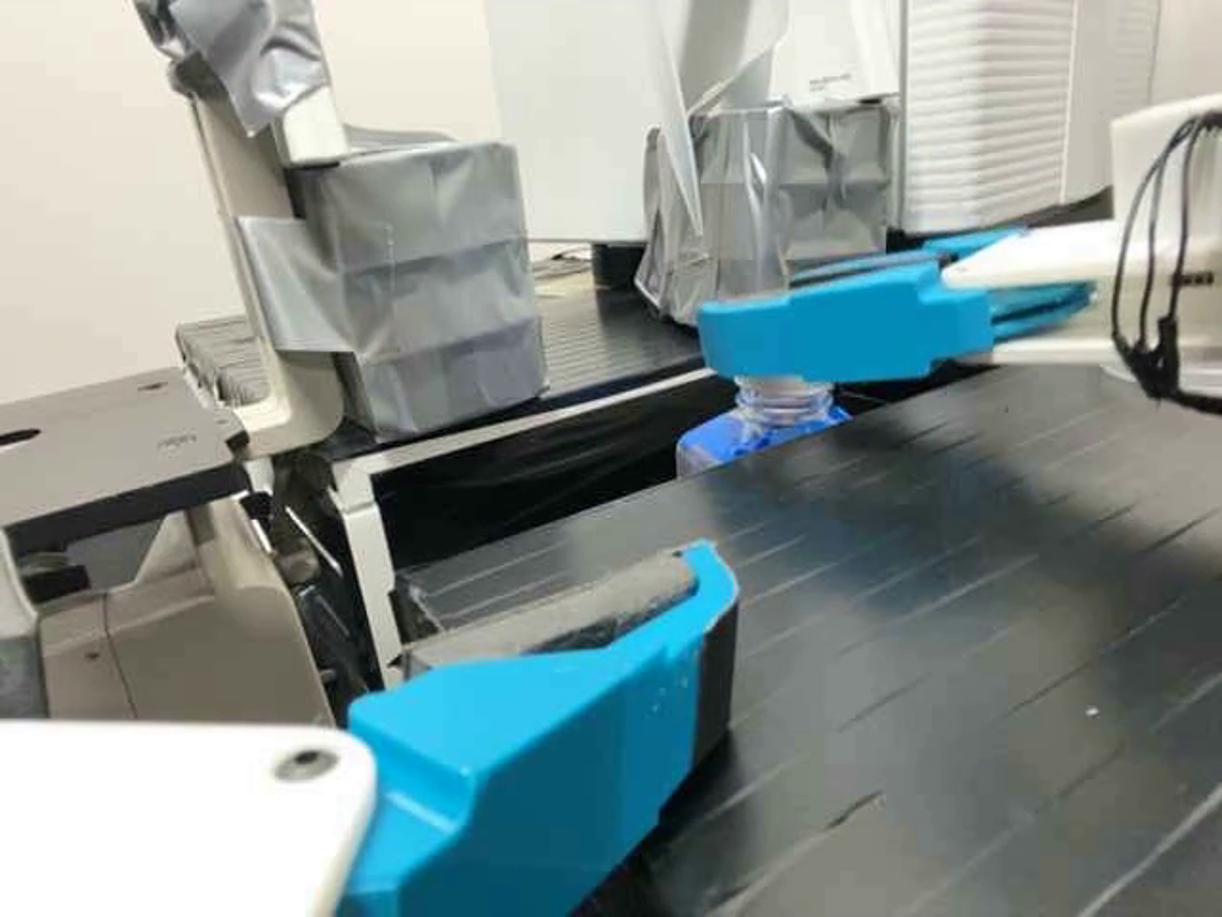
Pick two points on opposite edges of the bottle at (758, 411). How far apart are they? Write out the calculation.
Actual size: about 6.7 cm
Opposite edges: (680, 438), (832, 386)
Apparent size = sqrt((832 - 680)^2 + (438 - 386)^2) = 161 px
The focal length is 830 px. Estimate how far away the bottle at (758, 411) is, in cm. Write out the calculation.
Depth = focal length * actual size / apparent size = 830 * 6.7 / 161 = 34.5 cm
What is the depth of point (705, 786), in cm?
14.7
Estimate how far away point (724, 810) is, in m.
0.141
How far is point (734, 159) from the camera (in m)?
0.408
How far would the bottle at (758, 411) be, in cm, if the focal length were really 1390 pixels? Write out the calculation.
Depth = focal length * actual size / apparent size = 1390 * 6.7 / 161 = 57.8 cm
